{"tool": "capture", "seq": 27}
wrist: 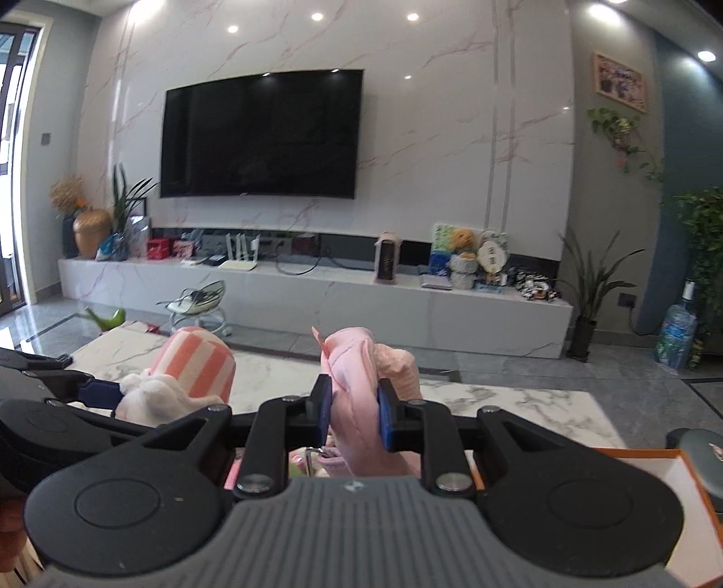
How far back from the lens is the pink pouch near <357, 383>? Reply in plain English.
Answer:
I'd estimate 0.13 metres.
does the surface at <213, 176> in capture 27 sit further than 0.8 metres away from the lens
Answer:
yes
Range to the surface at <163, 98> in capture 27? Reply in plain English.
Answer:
Looks like 1.65 metres.
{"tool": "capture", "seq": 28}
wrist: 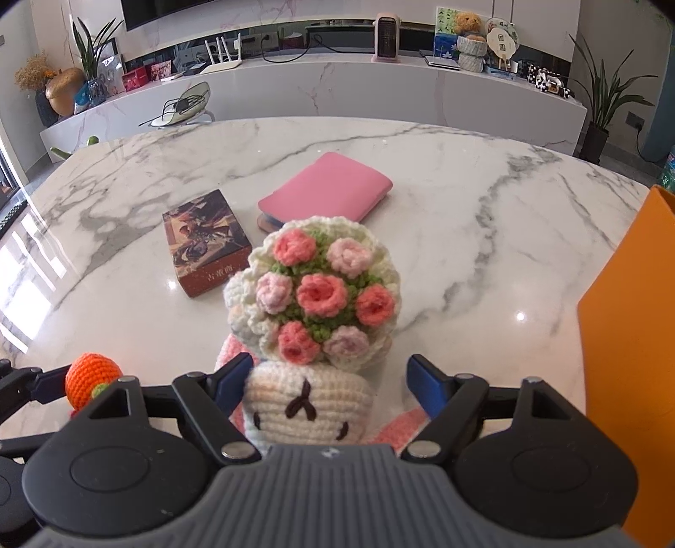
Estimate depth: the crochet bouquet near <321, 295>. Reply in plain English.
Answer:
Approximately 0.11 metres.
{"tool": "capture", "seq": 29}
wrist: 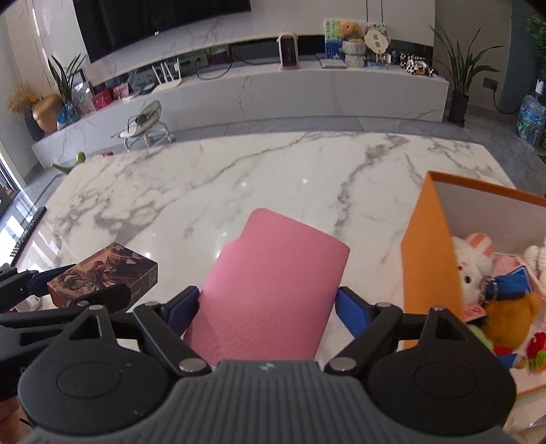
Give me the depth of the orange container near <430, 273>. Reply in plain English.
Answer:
Around 0.19 metres.
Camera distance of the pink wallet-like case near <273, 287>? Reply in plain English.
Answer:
The camera is 0.12 metres from the pink wallet-like case near <273, 287>.
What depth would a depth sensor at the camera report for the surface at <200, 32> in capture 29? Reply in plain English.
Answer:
Somewhere near 1.24 metres.
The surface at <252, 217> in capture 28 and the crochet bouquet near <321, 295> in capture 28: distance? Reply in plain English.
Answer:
Straight line: 0.19 metres.
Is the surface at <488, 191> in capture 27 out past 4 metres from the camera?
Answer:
no
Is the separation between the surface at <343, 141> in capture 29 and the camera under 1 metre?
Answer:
yes
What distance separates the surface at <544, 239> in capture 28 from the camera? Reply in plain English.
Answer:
It's 0.24 metres away.
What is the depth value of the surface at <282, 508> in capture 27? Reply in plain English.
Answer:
0.05 metres.
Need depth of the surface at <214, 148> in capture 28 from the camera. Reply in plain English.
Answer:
Around 0.37 metres.
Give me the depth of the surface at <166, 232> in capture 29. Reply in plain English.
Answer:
Estimated at 0.37 metres.
